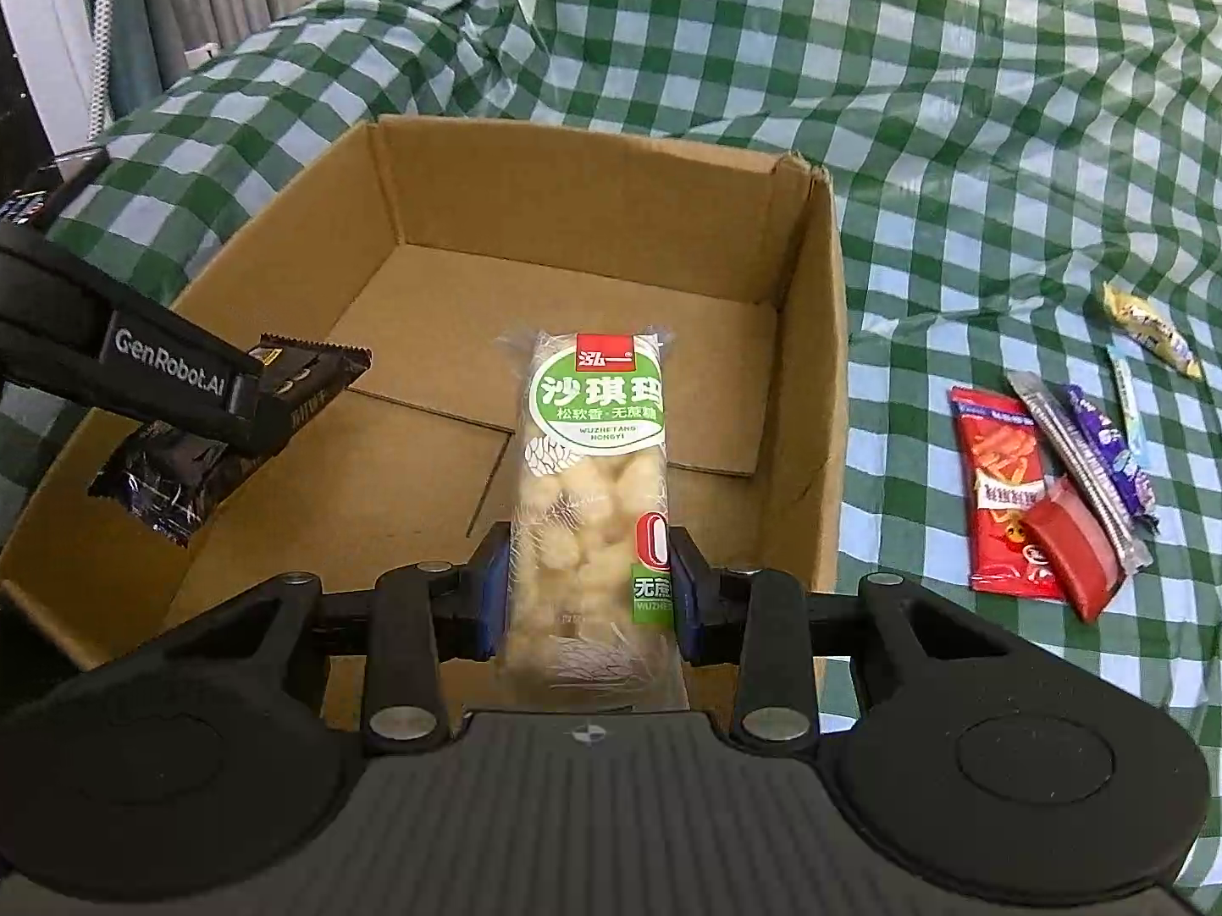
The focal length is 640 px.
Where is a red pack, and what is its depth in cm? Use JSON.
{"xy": [999, 440], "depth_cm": 32.5}
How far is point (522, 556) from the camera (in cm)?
13.1
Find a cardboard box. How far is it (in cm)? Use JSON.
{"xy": [429, 238], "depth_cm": 41.1}
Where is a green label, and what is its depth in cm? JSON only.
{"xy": [594, 414], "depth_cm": 15.5}
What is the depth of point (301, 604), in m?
0.079
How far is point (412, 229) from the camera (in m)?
0.409
